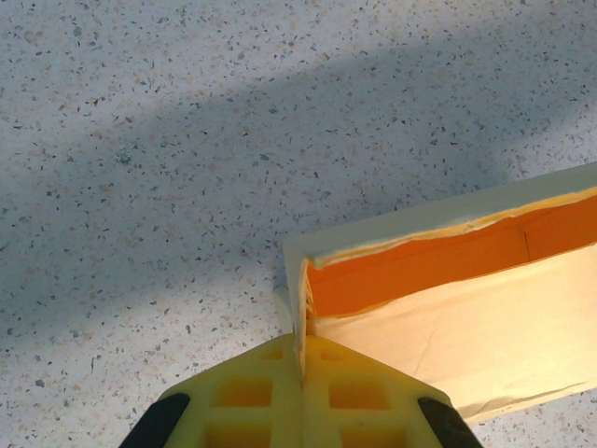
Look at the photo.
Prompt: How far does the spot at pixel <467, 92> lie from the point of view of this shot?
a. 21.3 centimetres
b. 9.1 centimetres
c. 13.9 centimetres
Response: a. 21.3 centimetres

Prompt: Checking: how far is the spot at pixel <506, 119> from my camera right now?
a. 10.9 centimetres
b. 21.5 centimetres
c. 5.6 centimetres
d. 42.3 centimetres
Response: b. 21.5 centimetres

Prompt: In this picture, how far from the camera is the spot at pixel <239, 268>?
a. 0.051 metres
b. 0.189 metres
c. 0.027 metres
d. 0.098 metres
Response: b. 0.189 metres

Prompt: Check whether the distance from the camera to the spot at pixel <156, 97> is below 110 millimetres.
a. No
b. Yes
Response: a. No

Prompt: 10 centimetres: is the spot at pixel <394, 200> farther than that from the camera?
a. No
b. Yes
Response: b. Yes

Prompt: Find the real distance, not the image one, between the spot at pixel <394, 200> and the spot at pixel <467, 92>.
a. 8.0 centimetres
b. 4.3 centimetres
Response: a. 8.0 centimetres

